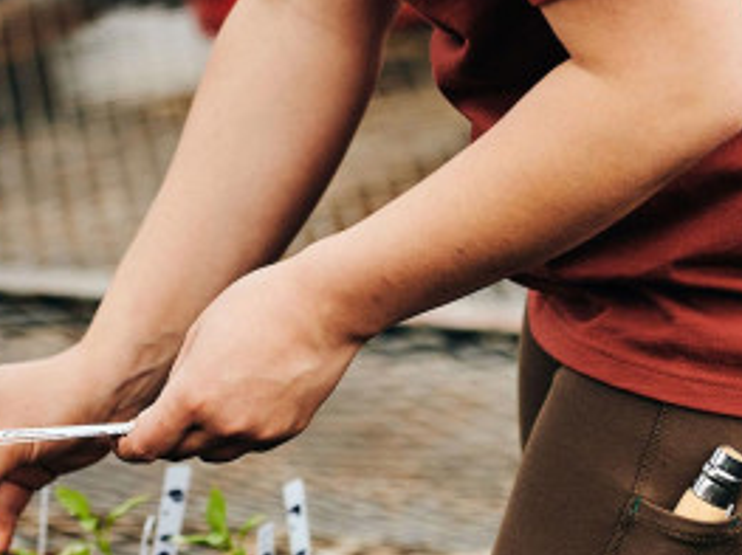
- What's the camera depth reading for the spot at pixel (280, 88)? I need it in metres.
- The camera sees the spot at pixel (280, 88) at a depth of 1.74 m.
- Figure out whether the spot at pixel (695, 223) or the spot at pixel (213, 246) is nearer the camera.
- Of the spot at pixel (213, 246) and the spot at pixel (695, 223), the shallower in depth is the spot at pixel (695, 223).
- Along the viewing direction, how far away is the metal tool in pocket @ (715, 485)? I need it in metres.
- Looking through the camera, the metal tool in pocket @ (715, 485) is about 1.54 m away.
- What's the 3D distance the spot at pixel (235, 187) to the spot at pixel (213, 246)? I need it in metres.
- The distance separating the spot at pixel (235, 187) and the spot at pixel (213, 246) is roughly 0.04 m.
